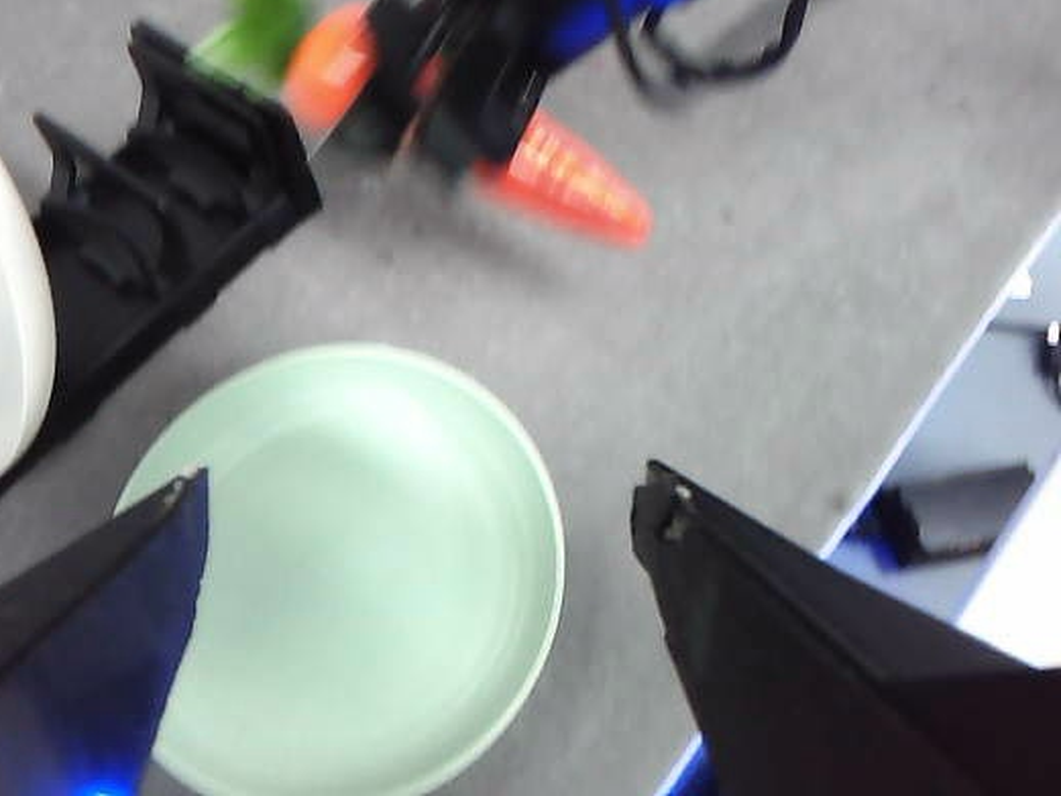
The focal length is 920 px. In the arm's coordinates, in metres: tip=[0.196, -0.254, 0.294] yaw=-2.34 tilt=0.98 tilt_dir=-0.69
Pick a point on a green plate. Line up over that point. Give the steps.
Green plate: pixel (359, 562)
Spot straight below the gripper: (507, 794)
Gap right in the image ≈ -0.060 m
Gap up in the image ≈ 0.091 m
Image right, in the arm's axes = (cos(yaw), sin(yaw)) = (cos(-2.34), sin(-2.34)) = (-0.696, -0.718)
Image up, in the arm's axes = (-sin(yaw), cos(yaw)) = (0.718, -0.696)
Move = gap right × image right + gap up × image up = -0.060 × (-0.696, -0.718) + 0.091 × (0.718, -0.696) = (0.107, -0.020) m
New position = tip + move = (0.196, -0.254) + (0.107, -0.020) = (0.303, -0.274) m
Length of the move = √(0.107² + (-0.020)²) = 0.109 m
Lined up to begin with (within 0.02 m)? 0.109 ≥ 0.02, so no
